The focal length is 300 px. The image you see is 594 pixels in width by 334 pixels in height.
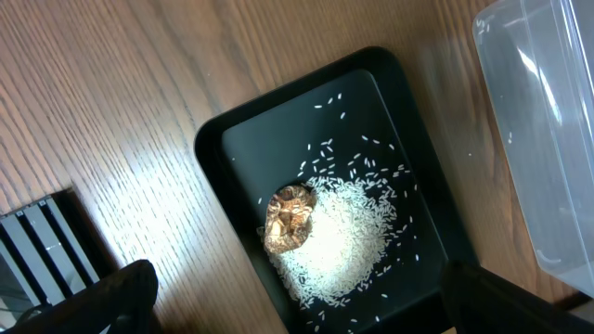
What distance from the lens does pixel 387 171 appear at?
11.87 inches

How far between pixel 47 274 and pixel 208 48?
246mm

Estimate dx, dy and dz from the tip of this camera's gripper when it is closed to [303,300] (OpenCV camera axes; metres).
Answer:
(0.006, 0.102, 0.212)

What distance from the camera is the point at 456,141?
31.0 centimetres

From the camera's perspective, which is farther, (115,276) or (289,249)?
(289,249)

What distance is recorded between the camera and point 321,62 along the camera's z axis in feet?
0.94

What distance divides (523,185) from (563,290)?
145 millimetres

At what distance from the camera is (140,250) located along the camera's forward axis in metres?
0.29

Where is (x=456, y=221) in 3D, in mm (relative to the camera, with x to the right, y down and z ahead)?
(151, 51, 287)

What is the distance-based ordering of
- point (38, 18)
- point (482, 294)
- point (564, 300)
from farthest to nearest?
point (564, 300)
point (38, 18)
point (482, 294)

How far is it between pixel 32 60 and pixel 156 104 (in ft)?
0.35

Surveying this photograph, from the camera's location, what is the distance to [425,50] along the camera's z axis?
297 mm

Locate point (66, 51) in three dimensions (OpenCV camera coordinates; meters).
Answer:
(-0.204, -0.102, 0.261)

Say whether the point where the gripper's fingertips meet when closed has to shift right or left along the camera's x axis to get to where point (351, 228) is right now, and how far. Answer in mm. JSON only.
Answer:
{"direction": "right", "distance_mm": 54}

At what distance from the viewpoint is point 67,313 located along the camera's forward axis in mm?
61

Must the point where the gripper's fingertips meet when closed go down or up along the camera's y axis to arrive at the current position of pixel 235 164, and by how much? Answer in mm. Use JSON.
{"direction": "up", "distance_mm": 37}

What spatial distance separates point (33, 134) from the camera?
0.873 feet

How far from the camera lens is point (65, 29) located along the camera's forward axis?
259 millimetres

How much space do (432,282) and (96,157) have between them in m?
0.36

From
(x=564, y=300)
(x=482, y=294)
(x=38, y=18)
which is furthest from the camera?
(x=564, y=300)

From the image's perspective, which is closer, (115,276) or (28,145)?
(115,276)

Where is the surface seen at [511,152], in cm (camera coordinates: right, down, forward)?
(22.1, -1.6, 31.0)

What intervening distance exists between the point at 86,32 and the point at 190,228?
197 mm

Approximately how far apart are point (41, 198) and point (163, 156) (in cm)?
11.6

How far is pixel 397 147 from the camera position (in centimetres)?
30.0

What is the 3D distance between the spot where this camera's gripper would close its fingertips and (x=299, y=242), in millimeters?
186

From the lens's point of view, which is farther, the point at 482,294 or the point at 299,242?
the point at 299,242
